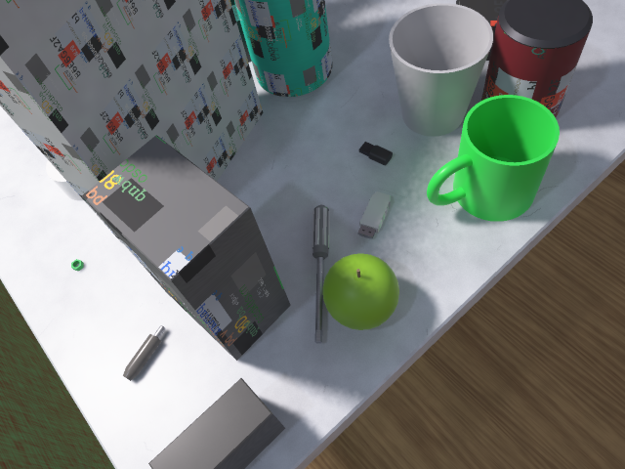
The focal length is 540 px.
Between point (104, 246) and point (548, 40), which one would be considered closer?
point (548, 40)

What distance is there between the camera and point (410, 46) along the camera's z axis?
514 millimetres

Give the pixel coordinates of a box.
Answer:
[108, 76]

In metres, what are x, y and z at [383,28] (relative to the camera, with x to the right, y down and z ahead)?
(0.082, -0.238, 0.623)

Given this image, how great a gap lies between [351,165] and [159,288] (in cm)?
21.6

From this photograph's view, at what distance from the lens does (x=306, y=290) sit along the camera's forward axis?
469mm

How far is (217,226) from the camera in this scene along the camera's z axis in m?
0.325

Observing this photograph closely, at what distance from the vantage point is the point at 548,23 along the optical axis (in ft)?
1.444

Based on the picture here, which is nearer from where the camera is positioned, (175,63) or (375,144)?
(175,63)

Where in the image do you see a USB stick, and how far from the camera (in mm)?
(376, 152), 522 mm

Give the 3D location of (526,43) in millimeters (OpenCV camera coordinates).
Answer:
(173, -154, 437)

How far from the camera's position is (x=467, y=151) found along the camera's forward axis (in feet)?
1.420

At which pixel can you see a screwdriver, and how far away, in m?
[320,255], 0.471 m

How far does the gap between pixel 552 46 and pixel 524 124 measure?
0.211 ft

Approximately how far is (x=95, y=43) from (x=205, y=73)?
5.01 inches

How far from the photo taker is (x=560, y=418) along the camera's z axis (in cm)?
120.9

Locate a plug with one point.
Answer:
(144,354)

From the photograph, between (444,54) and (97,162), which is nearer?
(97,162)

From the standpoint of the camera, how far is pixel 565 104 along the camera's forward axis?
53.5 centimetres

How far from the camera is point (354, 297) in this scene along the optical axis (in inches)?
15.88

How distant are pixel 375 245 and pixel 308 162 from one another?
117 mm
